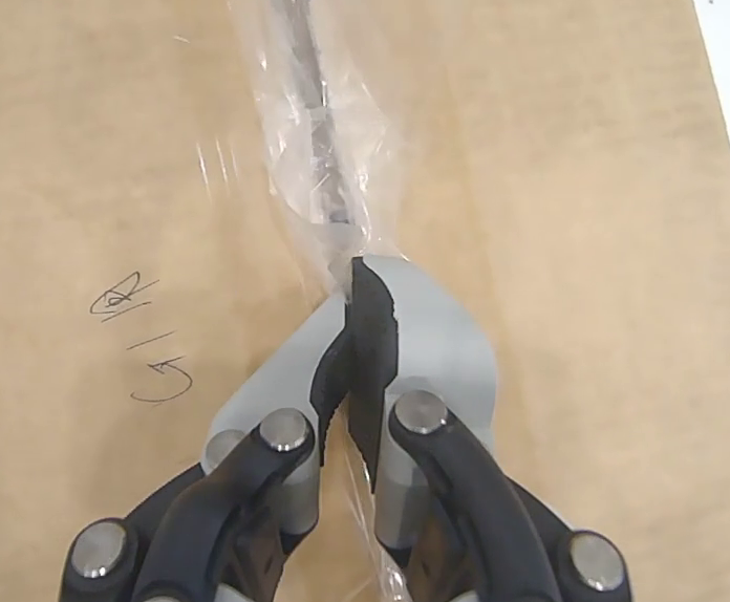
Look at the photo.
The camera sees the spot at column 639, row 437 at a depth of 0.140 m.
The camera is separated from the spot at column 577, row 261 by 0.139 m.
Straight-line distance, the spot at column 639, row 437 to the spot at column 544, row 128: 0.091 m.
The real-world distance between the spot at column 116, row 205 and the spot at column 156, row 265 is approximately 0.019 m.
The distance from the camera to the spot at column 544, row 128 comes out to 0.140 m.
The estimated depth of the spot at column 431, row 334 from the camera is 0.097 m.
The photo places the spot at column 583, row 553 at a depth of 0.070 m.
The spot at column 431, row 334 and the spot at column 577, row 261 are 0.065 m apart.
